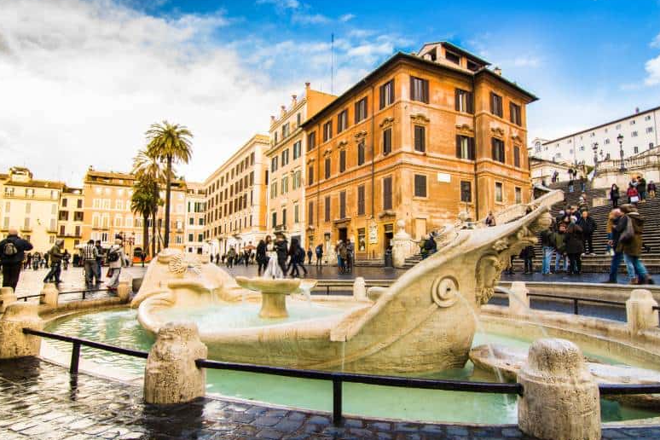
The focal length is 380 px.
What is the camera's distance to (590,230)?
45.6 ft

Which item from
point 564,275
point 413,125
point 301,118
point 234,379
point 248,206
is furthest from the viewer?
point 248,206

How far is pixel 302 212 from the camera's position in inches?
1550

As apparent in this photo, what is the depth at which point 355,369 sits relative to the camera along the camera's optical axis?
416cm

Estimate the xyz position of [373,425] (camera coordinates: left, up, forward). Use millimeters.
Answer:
(-307, -1451, 2653)

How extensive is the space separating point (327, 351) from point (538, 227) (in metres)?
2.67

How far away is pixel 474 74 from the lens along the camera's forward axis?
1200 inches

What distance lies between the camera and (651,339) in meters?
4.34

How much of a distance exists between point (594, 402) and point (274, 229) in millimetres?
43398

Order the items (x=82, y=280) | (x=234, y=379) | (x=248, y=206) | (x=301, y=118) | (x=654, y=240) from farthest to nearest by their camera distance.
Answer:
(x=248, y=206), (x=301, y=118), (x=82, y=280), (x=654, y=240), (x=234, y=379)

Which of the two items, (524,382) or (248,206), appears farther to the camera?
(248,206)

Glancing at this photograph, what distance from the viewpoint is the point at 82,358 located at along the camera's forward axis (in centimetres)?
524

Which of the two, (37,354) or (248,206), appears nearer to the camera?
(37,354)

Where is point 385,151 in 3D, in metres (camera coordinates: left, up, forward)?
(-4.29, 5.24, 29.10)

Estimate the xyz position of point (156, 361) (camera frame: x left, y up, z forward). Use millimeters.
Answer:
(1408, -1155, 3107)

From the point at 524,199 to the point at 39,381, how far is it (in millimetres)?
33899

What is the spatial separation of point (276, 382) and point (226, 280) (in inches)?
178

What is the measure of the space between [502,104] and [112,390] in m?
34.4

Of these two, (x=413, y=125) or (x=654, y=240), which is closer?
(x=654, y=240)

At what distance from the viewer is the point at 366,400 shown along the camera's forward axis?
368cm

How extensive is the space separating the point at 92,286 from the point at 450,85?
2730 cm

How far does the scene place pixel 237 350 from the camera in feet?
14.9

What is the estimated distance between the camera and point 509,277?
12.7 metres
